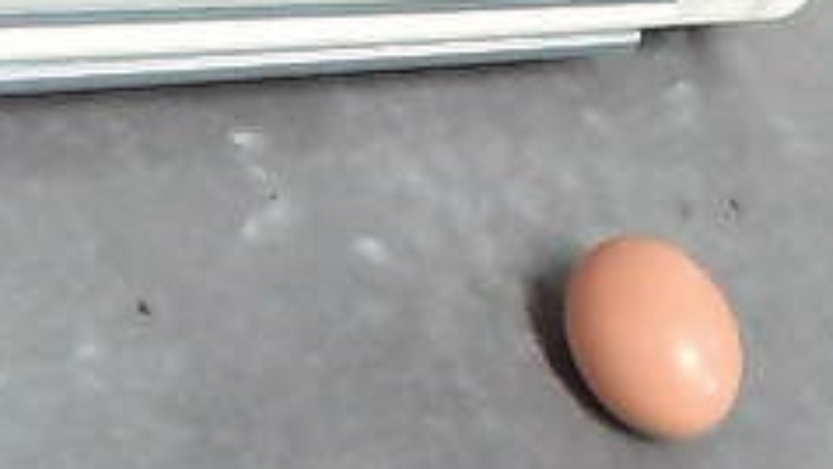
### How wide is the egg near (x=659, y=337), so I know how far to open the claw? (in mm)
My estimate is 48 mm.

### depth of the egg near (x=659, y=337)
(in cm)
Maybe 42.9 cm.

